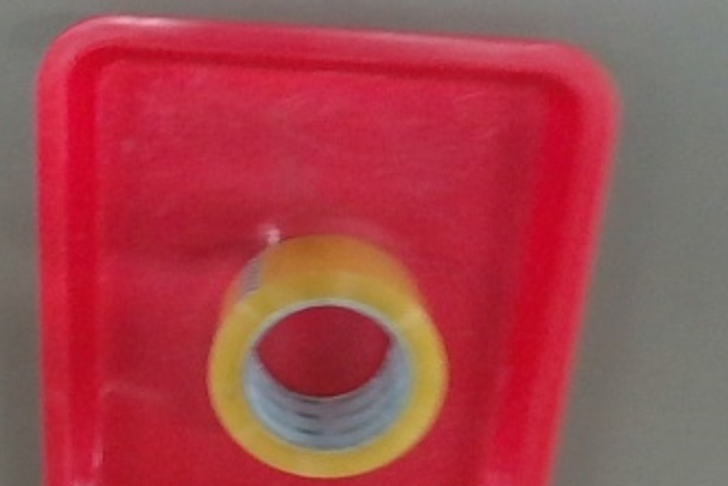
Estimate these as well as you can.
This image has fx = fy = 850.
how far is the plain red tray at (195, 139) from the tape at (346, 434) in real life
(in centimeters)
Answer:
16.6 centimeters.
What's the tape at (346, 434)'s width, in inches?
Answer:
4.4 inches.
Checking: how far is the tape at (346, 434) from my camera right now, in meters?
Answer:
0.424 meters.
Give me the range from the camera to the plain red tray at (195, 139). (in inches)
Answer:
16.6 inches.
